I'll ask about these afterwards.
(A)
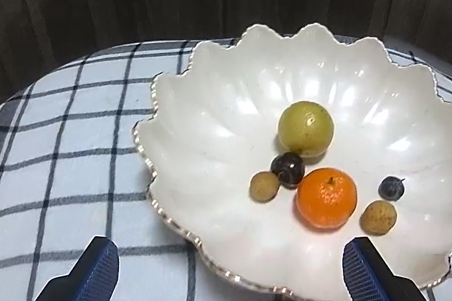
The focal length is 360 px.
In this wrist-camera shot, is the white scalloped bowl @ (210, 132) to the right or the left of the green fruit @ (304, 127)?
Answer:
left
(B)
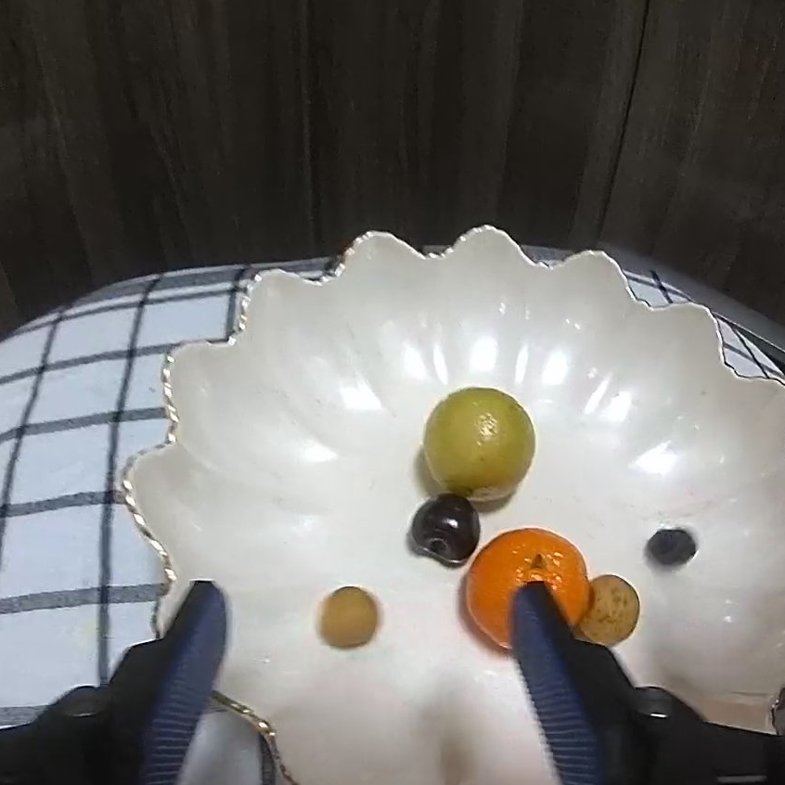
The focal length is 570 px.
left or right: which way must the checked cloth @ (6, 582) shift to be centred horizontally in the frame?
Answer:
right
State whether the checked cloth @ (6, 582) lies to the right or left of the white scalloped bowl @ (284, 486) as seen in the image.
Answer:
left
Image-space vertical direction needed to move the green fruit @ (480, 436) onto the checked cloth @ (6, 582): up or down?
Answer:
down
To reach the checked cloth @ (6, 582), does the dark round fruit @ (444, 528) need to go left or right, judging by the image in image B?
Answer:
left
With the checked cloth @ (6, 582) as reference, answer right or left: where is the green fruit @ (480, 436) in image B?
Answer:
right
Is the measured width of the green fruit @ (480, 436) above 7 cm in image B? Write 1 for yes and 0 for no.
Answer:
0
